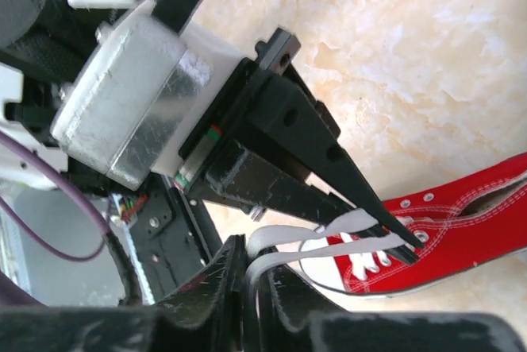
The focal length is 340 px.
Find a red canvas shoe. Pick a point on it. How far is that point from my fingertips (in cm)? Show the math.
Where the fingertips would meet: at (249, 240), depth ≈ 14.9 cm
Red canvas shoe: at (517, 208), depth ≈ 22.8 cm
Ahead = object depth - fingertip depth = 22.8 - 14.9 = 7.9 cm
Right of the fingertips ≈ 17.7 cm
Down from the fingertips ≈ -1.0 cm
Total distance = √(ahead² + right² + down²) = √(7.9² + 17.7² + (-1.0)²) = 19.4 cm
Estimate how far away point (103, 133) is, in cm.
8.6
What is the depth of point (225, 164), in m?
0.135
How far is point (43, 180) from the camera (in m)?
0.401
